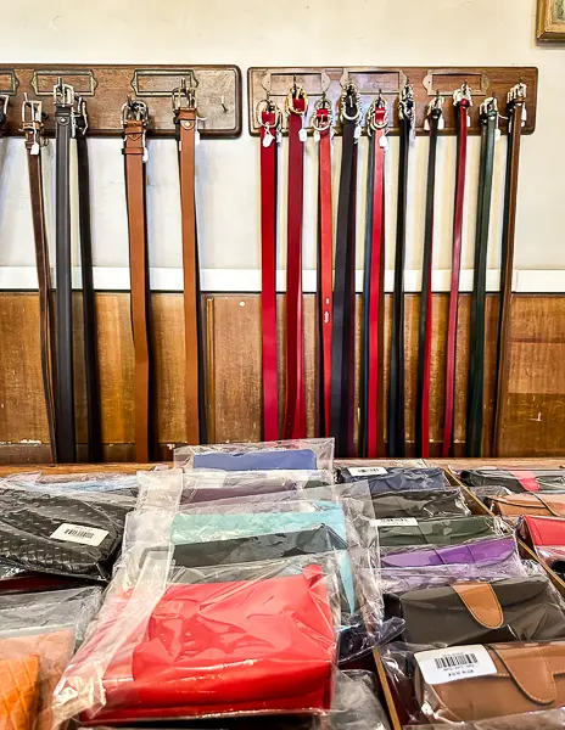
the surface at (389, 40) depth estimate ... 93.6 centimeters
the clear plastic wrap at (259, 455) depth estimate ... 78.3 centimeters
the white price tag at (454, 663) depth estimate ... 51.5 centimeters
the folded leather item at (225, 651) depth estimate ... 49.4 centimeters
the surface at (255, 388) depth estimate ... 100.3 centimeters
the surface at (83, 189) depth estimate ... 94.4 centimeters
